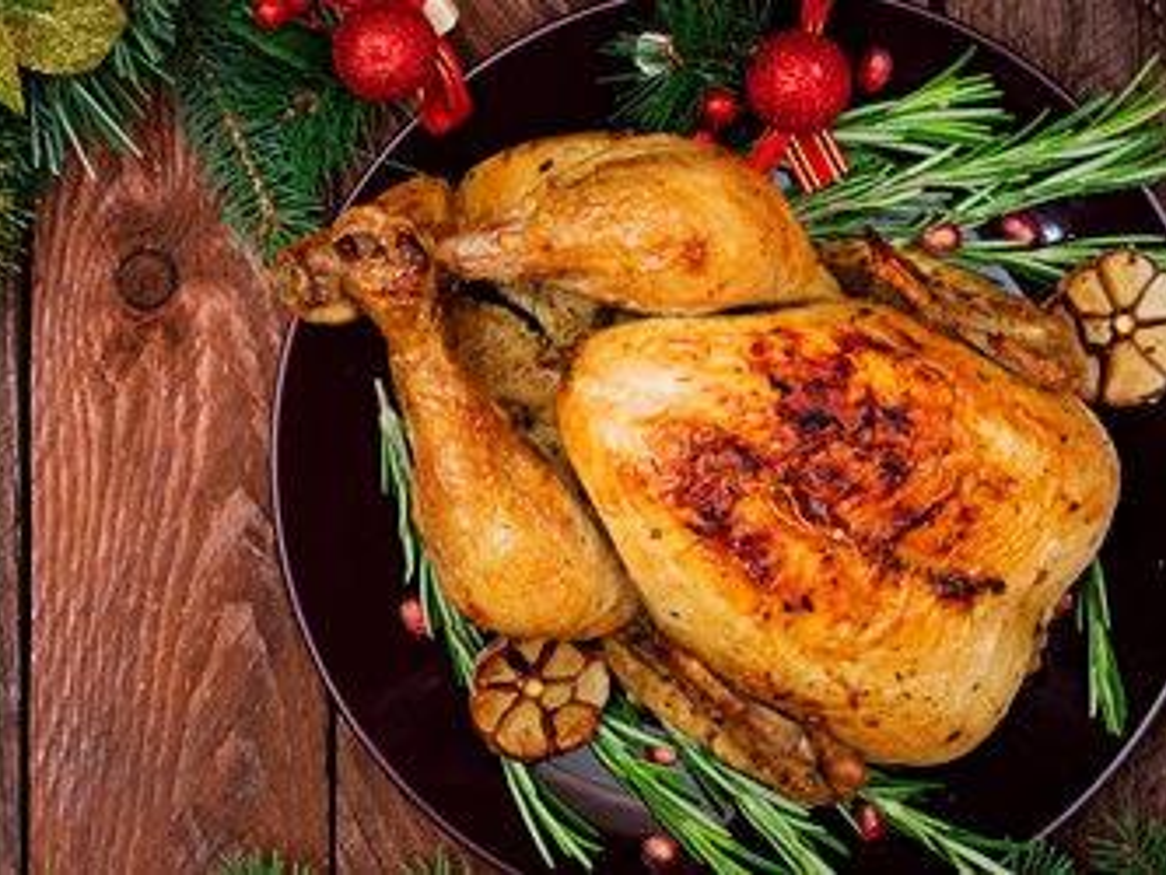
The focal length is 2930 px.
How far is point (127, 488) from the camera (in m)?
1.051
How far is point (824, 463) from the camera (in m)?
0.885
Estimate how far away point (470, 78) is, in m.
0.971
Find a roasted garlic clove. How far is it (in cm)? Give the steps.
Position in the image: (1129, 327)
Edges: (1111, 253), (1143, 404)
Size in pixels = sqrt((1143 - 1111)^2 + (404 - 253)^2) = 154 px
True size ≈ 5.0 cm
Distance from the camera = focal length * true size / size in pixels = 2930 * 5.0 / 154 = 95.1 cm
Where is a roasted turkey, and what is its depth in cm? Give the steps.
Position in the image: (730, 449)
Edges: (337, 225), (1045, 631)
Size in pixels = sqrt((1045 - 337)^2 + (631 - 225)^2) = 816 px
True size ≈ 24.9 cm
Distance from the camera = focal length * true size / size in pixels = 2930 * 24.9 / 816 = 89.4 cm
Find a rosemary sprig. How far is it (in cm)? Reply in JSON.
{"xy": [996, 162], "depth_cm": 96.5}
